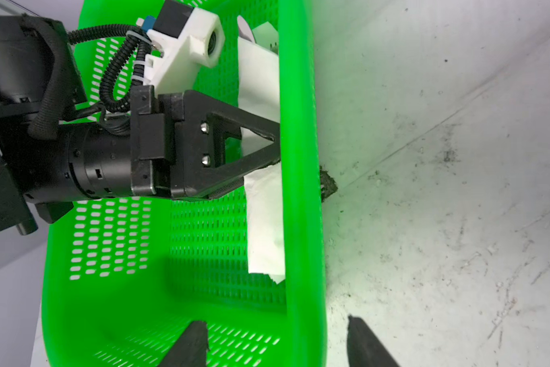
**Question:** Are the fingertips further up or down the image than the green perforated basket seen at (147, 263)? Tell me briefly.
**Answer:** The fingertips are further down in the image.

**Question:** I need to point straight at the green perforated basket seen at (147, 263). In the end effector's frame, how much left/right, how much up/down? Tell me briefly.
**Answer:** You'd move 12.8 cm left and 11.3 cm down.

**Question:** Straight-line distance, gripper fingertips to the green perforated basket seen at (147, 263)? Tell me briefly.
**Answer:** The fingertips are 23.0 cm from the green perforated basket.

